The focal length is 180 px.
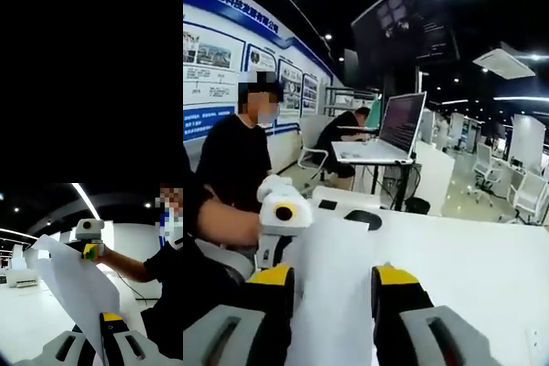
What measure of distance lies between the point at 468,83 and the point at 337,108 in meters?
3.807

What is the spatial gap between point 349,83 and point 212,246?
1.369m

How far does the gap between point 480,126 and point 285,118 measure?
516.4cm

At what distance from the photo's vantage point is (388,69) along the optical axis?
0.680m

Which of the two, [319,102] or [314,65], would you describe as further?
[319,102]

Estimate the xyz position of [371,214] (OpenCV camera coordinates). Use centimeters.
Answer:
(1.6, 8.6, 48.3)

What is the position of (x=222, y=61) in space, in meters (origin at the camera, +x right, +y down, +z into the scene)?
(-1.233, -1.162, 0.954)

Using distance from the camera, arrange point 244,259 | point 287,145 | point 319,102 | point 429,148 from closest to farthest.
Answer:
1. point 244,259
2. point 429,148
3. point 287,145
4. point 319,102

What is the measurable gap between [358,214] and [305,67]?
3.541 m

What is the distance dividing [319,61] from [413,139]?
4336 millimetres

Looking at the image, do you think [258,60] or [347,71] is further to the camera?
[258,60]

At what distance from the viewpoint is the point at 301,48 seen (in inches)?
99.35

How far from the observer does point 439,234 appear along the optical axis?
1.550 ft

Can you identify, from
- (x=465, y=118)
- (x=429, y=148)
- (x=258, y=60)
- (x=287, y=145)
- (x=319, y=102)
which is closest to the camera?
(x=258, y=60)

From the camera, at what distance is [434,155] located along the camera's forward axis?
1922mm

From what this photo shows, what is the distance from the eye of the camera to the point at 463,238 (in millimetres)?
464

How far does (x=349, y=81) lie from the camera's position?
1247mm

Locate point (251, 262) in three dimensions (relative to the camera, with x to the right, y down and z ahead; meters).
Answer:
(-0.309, 0.226, 0.388)

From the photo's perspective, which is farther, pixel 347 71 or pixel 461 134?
pixel 461 134

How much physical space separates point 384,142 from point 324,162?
1188 mm

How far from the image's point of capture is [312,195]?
1.849 feet

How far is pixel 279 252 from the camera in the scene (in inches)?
8.42

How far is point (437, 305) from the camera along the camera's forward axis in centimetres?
25.3
